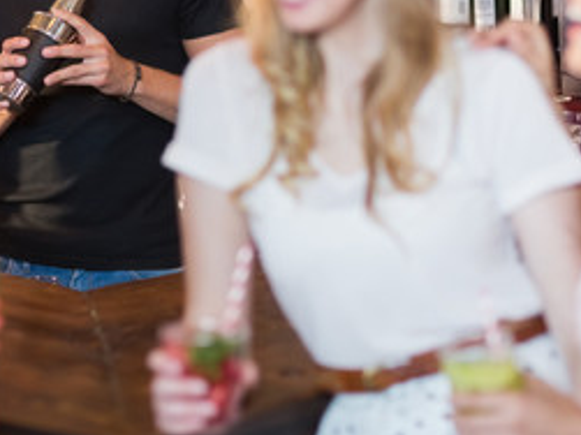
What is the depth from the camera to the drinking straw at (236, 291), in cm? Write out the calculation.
Edge pixels: (245, 244), (238, 339)
Real span parallel to the image plane ≈ 10.9 cm
Apparent span = sqrt((245 - 238)^2 + (339 - 244)^2) = 95 px
Focal length ≈ 1780 px
Depth = focal length * real span / apparent span = 1780 * 10.9 / 95 = 204.2 cm
